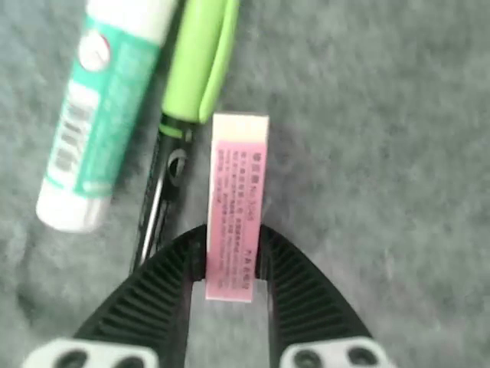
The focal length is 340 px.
Determine the physical width of the eraser. Answer: 1.7 cm
How far is the glue stick @ x=96, y=131 located from the eraser @ x=237, y=184? Answer: 4.2 cm
please estimate depth for the glue stick Answer: 9.5 cm
How much distance separates the camera from the green pen? Answer: 9.6 cm
distance from camera to the eraser? Answer: 10.4 cm
